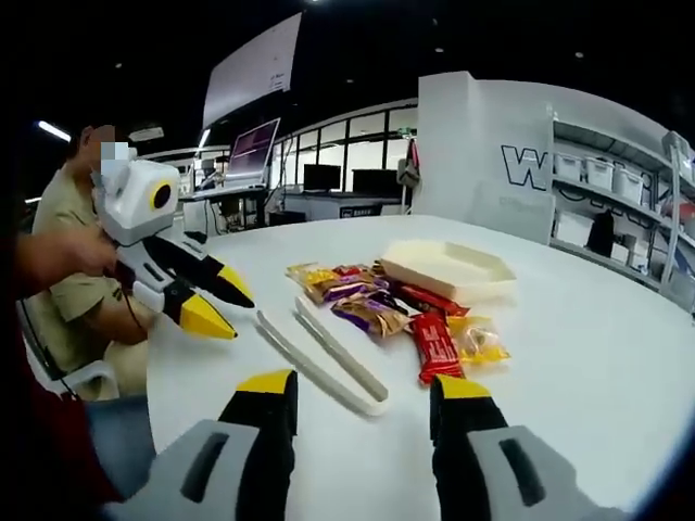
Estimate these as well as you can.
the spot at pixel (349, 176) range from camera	4164 mm.
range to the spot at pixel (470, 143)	2095 mm.
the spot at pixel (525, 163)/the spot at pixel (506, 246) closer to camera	The spot at pixel (506, 246).
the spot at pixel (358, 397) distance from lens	131 mm.
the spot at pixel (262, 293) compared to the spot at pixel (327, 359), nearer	The spot at pixel (327, 359).
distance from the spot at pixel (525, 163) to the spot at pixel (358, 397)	2805 mm.
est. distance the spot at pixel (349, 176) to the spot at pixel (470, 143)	2574 mm.
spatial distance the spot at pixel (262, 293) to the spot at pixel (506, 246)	702 mm.
